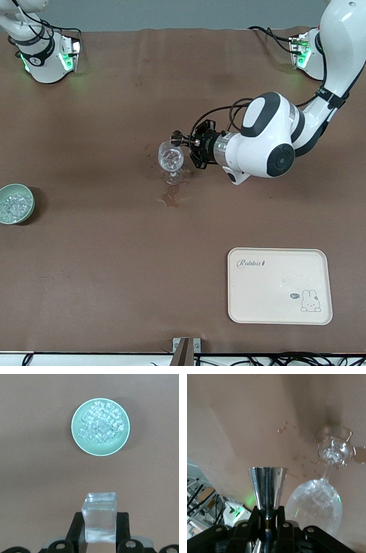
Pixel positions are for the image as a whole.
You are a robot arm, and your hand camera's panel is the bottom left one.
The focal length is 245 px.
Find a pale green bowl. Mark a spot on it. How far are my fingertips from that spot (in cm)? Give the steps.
Where the fingertips would meet: at (101, 525), depth ≈ 16.4 cm
Pale green bowl: at (75, 434), depth ≈ 57.1 cm
Forward = object depth − fingertip depth = 57.1 − 16.4 = 40.7 cm
Right of the fingertips ≈ -8.6 cm
Down from the fingertips ≈ -6.6 cm
Total distance = √(forward² + right² + down²) = √(40.7² + (-8.6)² + (-6.6)²) = 42.1 cm
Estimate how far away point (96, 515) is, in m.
0.148
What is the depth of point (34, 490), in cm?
63.9
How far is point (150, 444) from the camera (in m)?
0.618
